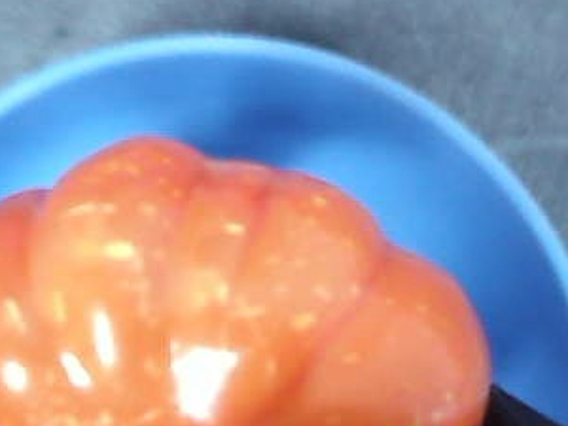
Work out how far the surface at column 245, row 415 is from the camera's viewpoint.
9.0 cm
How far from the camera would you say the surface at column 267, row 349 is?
9.0 cm
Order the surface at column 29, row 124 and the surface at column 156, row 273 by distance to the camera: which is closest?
The surface at column 156, row 273
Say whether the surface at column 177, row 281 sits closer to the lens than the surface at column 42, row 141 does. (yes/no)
Yes
